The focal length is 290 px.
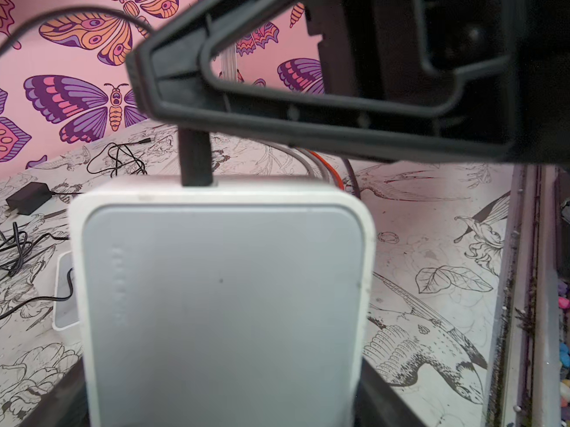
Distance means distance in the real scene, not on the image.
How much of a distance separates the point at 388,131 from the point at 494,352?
27.9 centimetres

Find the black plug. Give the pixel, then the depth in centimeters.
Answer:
(196, 157), 6.2 centimeters

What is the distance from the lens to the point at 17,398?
203 mm

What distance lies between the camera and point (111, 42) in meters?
0.560

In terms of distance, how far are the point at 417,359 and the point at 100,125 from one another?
26.90 inches

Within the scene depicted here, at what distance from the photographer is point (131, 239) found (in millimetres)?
60

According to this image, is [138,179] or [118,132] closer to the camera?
[138,179]

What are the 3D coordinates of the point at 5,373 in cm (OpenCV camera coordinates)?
(-23.7, 12.9, 21.4)

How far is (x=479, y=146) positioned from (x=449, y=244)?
0.331 m

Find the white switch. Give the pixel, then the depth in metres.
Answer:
[222, 297], 0.067 metres

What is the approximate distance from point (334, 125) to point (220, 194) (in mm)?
29

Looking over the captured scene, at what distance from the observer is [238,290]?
0.068 meters

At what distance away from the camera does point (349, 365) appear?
80 mm

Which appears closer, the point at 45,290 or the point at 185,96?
the point at 185,96

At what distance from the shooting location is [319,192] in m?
0.068

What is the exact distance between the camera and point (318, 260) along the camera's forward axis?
0.231 feet

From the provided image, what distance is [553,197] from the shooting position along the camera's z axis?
445 millimetres

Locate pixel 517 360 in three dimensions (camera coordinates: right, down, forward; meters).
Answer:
(0.173, 0.105, 0.282)
